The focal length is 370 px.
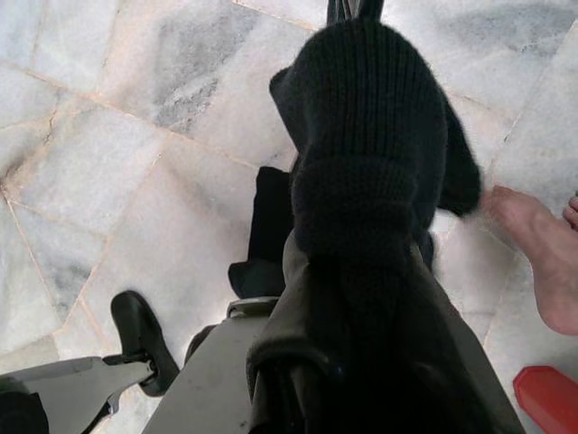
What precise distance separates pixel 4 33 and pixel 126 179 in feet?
1.139

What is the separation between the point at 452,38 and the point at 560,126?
0.223 m

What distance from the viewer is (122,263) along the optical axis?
644 mm

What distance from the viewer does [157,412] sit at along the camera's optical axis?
170 mm

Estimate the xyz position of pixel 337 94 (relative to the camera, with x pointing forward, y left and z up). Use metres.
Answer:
(0.074, -0.010, 0.025)

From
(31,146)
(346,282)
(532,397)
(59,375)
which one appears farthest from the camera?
(31,146)

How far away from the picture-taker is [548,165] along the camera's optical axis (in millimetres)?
583

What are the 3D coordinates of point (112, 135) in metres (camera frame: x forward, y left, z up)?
(0.644, 0.317, 0.141)

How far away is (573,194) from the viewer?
0.581m

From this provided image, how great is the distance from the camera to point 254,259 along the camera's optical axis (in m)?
0.589

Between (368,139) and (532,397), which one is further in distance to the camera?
(532,397)

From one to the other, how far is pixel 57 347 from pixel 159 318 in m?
0.208

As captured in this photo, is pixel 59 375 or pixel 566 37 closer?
pixel 59 375

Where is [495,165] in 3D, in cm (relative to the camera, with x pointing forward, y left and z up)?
(58.9, -33.6, 8.0)

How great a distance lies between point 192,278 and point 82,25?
19.16 inches

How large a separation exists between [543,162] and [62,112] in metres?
0.831

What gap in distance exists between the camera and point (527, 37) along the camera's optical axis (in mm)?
570

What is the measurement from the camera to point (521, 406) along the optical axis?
0.578m

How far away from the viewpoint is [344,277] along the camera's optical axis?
0.062 metres

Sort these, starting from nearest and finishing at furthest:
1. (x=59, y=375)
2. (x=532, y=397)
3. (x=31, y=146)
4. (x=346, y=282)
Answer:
(x=346, y=282)
(x=59, y=375)
(x=532, y=397)
(x=31, y=146)

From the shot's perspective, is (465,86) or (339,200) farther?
(465,86)

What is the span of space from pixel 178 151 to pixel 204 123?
0.221 feet

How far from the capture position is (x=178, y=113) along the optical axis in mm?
630
